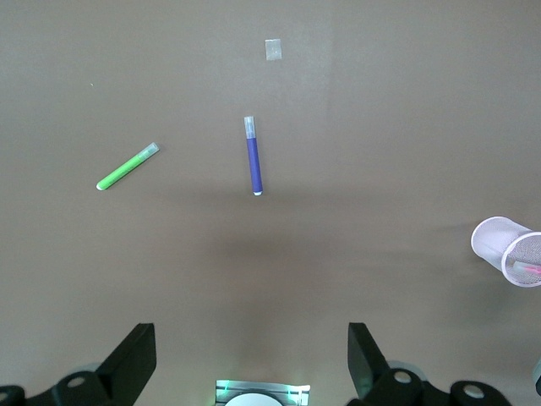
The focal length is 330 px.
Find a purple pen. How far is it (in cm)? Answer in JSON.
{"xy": [248, 120], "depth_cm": 53.3}
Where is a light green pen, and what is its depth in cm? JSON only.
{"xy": [153, 148], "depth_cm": 54.9}
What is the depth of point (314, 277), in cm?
60.8
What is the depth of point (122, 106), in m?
0.538
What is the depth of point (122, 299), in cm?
63.9
